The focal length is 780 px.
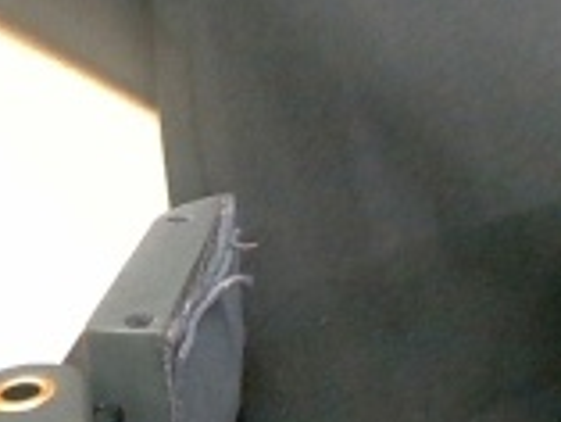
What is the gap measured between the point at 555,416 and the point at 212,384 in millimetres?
72

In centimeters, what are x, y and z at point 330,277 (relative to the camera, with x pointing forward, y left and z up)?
(14.1, -0.9, -1.2)

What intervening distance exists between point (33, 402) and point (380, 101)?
97 mm

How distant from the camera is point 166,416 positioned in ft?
0.252

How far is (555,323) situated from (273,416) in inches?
2.16

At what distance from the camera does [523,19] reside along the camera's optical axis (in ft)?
0.527

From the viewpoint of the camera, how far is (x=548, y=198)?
142mm

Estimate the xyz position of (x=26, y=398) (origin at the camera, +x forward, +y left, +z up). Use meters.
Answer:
(0.074, 0.024, -0.018)

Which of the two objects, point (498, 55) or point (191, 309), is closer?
point (191, 309)

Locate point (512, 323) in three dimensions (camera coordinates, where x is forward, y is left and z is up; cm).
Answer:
(13.9, -4.3, -2.1)

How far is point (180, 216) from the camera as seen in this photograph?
0.110 metres

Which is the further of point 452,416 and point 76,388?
point 452,416

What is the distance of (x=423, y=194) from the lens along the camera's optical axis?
0.482 feet

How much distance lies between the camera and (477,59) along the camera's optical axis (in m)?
0.152

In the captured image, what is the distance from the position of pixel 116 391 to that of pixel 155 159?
0.245 ft

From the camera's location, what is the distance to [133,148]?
14.6 cm

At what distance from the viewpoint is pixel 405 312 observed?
140 mm

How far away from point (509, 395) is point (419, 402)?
0.017 meters

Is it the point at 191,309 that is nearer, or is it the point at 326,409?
the point at 191,309

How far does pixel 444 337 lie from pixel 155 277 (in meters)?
0.068

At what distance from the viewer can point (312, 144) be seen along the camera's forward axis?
15.1 centimetres
